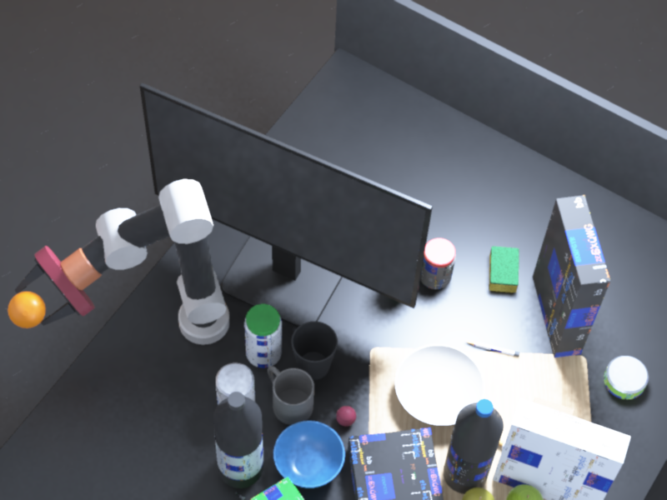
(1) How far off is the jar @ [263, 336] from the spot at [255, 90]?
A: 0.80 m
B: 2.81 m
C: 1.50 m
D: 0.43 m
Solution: C
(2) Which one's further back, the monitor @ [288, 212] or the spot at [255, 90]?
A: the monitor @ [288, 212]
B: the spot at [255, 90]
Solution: B
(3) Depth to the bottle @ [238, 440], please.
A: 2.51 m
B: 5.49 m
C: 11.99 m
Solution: A
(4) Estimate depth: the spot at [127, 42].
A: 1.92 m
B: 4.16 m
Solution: B
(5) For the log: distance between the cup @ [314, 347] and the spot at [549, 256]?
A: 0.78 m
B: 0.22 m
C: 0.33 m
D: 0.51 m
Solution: D
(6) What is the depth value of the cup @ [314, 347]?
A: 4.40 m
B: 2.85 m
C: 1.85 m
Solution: B
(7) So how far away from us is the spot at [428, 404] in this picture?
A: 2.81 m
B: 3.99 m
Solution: A
